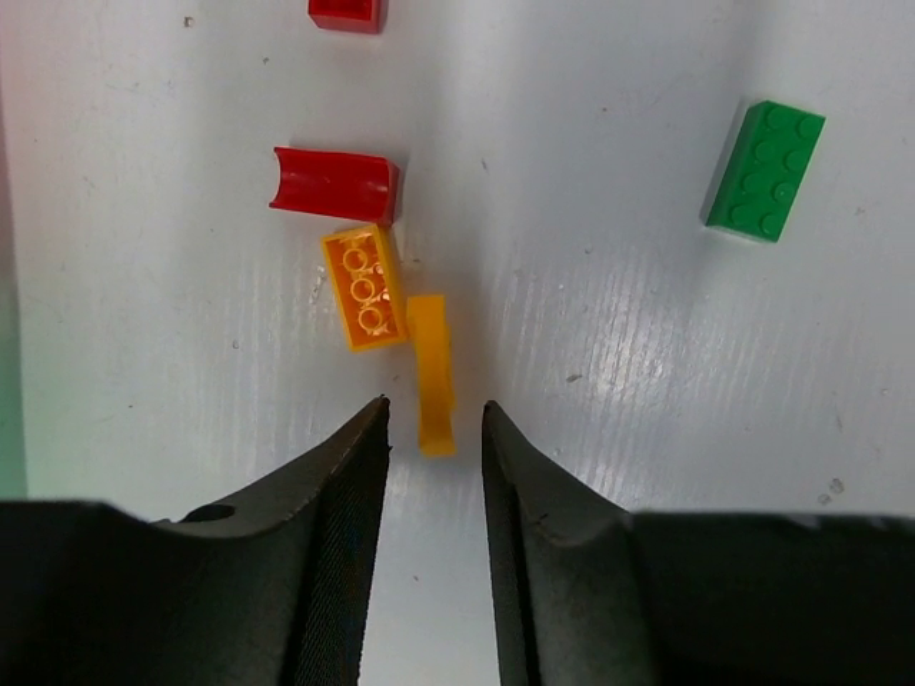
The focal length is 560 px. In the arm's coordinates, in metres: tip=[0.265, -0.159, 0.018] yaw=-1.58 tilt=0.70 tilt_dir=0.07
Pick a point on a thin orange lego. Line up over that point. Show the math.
Thin orange lego: at (432, 373)
Going straight down, the gripper lands at: (433, 412)
Error right in the image: about 0.000 m
Error up in the image: about 0.011 m
Image right, in the arm's axes = (cos(yaw), sin(yaw)) = (cos(-1.58), sin(-1.58)) = (-0.009, -1.000)
Image up, in the arm's axes = (-sin(yaw), cos(yaw)) = (1.000, -0.009)
Move = error right * image right + error up * image up = 0.000 * (-0.009, -1.000) + 0.011 * (1.000, -0.009) = (0.011, 0.000) m
Goal = tip + move = (0.265, -0.159) + (0.011, 0.000) = (0.276, -0.159) m
Length of the move = sqrt(0.011^2 + 0.000^2) = 0.011 m
Lined up before moving (within 0.02 m)? 0.011 < 0.02, so yes
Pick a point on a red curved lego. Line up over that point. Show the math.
Red curved lego: at (336, 183)
Going straight down, the gripper lands at: (433, 412)
Error right in the image: about -0.026 m
Error up in the image: about 0.060 m
Image right, in the arm's axes = (cos(yaw), sin(yaw)) = (cos(-1.58), sin(-1.58)) = (-0.009, -1.000)
Image up, in the arm's axes = (-sin(yaw), cos(yaw)) = (1.000, -0.009)
Move = error right * image right + error up * image up = -0.026 * (-0.009, -1.000) + 0.060 * (1.000, -0.009) = (0.060, 0.025) m
Goal = tip + move = (0.265, -0.159) + (0.060, 0.025) = (0.325, -0.134) m
Length of the move = sqrt(0.060^2 + 0.025^2) = 0.065 m
Lined up before moving (within 0.02 m)? 0.065 >= 0.02, so no
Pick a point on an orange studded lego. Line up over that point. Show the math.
Orange studded lego: at (365, 289)
Going straight down, the gripper lands at: (433, 412)
Error right in the image: about -0.019 m
Error up in the image: about 0.033 m
Image right, in the arm's axes = (cos(yaw), sin(yaw)) = (cos(-1.58), sin(-1.58)) = (-0.009, -1.000)
Image up, in the arm's axes = (-sin(yaw), cos(yaw)) = (1.000, -0.009)
Move = error right * image right + error up * image up = -0.019 * (-0.009, -1.000) + 0.033 * (1.000, -0.009) = (0.033, 0.019) m
Goal = tip + move = (0.265, -0.159) + (0.033, 0.019) = (0.298, -0.140) m
Length of the move = sqrt(0.033^2 + 0.019^2) = 0.038 m
Lined up before moving (within 0.02 m)? 0.038 >= 0.02, so no
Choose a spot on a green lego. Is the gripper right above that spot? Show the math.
Green lego: at (765, 169)
Going straight down, the gripper lands at: (433, 412)
Error right in the image: about 0.082 m
Error up in the image: about 0.064 m
Image right, in the arm's axes = (cos(yaw), sin(yaw)) = (cos(-1.58), sin(-1.58)) = (-0.009, -1.000)
Image up, in the arm's axes = (-sin(yaw), cos(yaw)) = (1.000, -0.009)
Move = error right * image right + error up * image up = 0.082 * (-0.009, -1.000) + 0.064 * (1.000, -0.009) = (0.063, -0.083) m
Goal = tip + move = (0.265, -0.159) + (0.063, -0.083) = (0.328, -0.242) m
Length of the move = sqrt(0.063^2 + (-0.083)^2) = 0.104 m
Lined up (within 0.02 m)? 0.104 >= 0.02, so no
